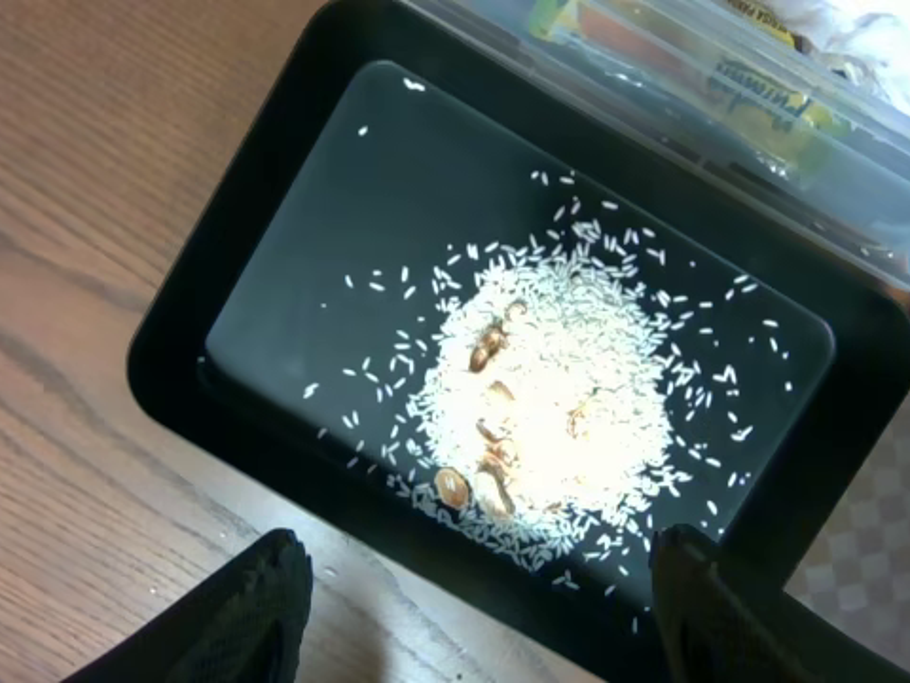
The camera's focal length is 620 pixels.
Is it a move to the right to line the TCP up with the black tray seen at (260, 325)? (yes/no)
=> No.
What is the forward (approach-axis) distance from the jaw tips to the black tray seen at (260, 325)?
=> Around 180 millimetres forward.
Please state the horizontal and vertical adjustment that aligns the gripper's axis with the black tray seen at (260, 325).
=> You'd move 95 millimetres left and 42 millimetres down.
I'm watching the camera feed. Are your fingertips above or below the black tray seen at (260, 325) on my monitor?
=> In the photo, the fingertips are below the black tray seen at (260, 325).
